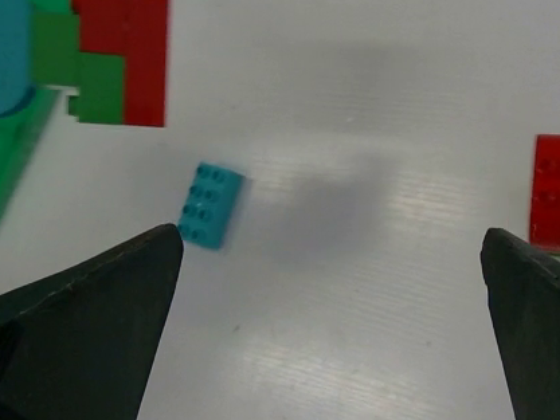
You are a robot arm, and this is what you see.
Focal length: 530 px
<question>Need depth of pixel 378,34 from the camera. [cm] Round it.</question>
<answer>39 cm</answer>
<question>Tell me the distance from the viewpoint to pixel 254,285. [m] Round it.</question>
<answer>0.41 m</answer>
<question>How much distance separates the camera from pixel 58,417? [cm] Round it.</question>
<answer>10 cm</answer>
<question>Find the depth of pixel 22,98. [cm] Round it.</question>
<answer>24 cm</answer>
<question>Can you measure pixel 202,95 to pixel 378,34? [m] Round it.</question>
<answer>0.16 m</answer>
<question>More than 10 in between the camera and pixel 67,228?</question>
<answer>yes</answer>
